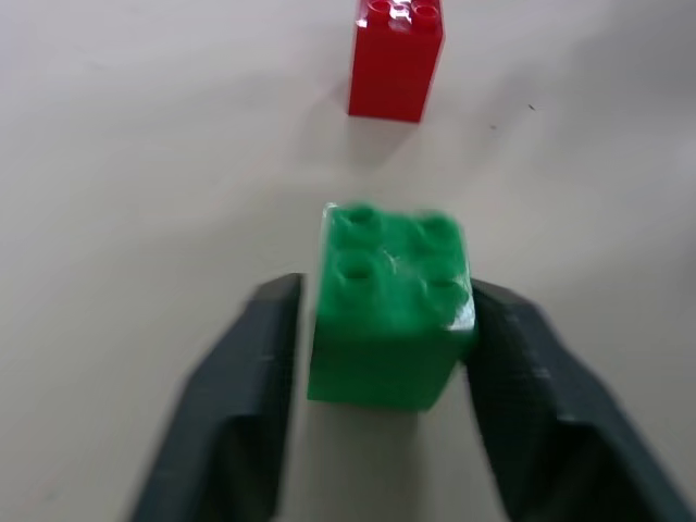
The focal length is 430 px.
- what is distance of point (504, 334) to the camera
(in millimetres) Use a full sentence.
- The distance between the lens and point (504, 334) is 77 mm.
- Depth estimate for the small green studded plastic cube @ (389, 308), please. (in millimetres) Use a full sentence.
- The small green studded plastic cube @ (389, 308) has a depth from the camera of 85 mm.
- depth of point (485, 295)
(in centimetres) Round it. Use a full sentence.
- The distance from the camera to point (485, 295) is 9 cm.
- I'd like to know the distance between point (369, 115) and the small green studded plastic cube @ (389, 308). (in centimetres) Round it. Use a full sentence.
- The small green studded plastic cube @ (389, 308) lies at a distance from point (369, 115) of about 12 cm.
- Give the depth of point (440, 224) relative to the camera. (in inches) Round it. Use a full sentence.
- From where the picture was taken, point (440, 224) is about 4 in away.
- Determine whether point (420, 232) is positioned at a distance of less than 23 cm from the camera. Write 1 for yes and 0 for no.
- 1
